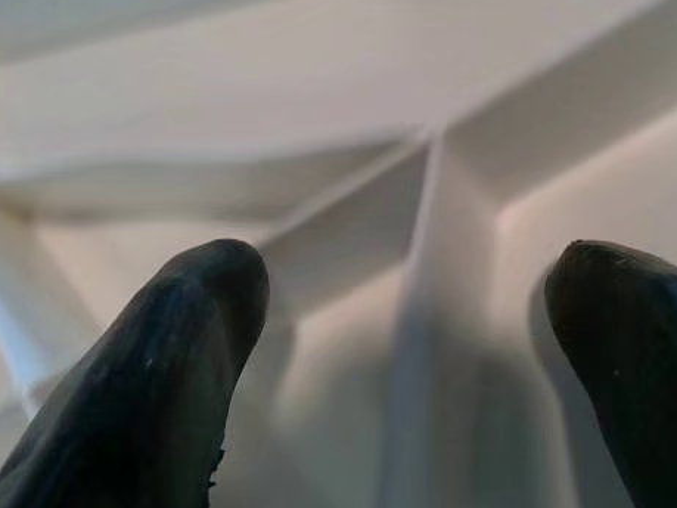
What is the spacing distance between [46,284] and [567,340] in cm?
12.9

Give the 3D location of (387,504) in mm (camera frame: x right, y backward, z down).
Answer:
(8, -95, 39)

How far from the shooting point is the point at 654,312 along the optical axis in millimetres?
72

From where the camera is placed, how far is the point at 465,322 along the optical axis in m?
0.10

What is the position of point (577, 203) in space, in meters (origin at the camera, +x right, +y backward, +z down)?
(0.043, -0.107, -0.009)

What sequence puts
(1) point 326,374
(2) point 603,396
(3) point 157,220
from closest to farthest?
1. (2) point 603,396
2. (1) point 326,374
3. (3) point 157,220

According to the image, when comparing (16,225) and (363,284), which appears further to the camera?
(16,225)

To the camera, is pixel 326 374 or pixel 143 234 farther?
pixel 143 234

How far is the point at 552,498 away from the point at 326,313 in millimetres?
49

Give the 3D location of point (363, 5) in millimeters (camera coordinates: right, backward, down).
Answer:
(6, -139, -59)

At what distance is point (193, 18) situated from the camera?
0.560ft

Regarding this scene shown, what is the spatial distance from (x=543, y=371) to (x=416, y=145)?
1.80 inches

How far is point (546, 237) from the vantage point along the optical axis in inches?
4.22

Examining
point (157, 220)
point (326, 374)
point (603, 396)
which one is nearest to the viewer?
point (603, 396)

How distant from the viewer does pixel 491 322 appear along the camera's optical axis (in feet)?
0.35

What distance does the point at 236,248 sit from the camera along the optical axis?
0.319 feet

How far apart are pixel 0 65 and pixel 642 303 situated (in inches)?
8.59

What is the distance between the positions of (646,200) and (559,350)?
0.100ft

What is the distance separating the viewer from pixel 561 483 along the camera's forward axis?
0.09m

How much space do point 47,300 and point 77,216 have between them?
0.079 feet

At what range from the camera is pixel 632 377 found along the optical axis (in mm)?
77

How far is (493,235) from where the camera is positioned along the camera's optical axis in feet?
0.36

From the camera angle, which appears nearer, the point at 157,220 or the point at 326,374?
the point at 326,374
